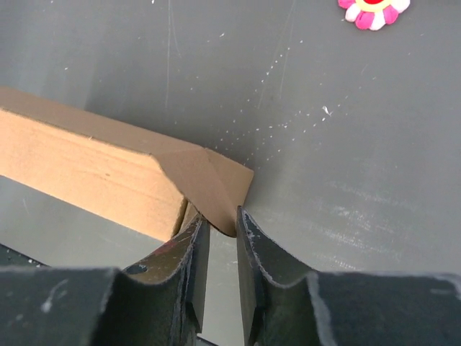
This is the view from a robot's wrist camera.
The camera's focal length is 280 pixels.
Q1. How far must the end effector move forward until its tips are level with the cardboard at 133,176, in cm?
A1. 2.6 centimeters

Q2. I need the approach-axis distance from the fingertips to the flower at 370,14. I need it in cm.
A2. 24.5 centimeters

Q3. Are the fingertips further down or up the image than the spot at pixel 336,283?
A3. up

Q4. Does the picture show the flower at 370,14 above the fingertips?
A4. yes

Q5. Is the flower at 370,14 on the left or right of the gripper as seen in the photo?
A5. right

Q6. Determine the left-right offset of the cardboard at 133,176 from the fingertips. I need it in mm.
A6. left: 53 millimeters

